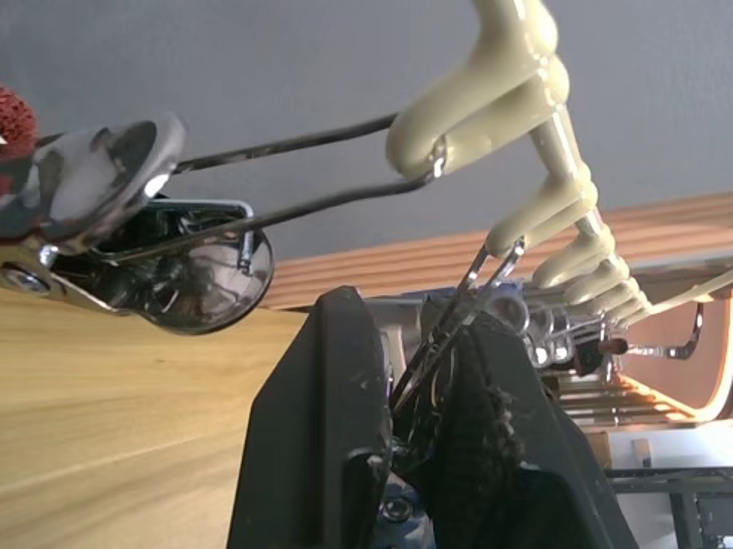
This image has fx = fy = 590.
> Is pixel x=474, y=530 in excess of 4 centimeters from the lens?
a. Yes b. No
a
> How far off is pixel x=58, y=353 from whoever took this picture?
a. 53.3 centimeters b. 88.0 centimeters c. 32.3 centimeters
c
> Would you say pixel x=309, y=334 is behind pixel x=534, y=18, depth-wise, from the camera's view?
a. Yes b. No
b
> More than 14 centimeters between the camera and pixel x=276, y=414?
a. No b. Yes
a
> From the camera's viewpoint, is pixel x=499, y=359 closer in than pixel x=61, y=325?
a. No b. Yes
b
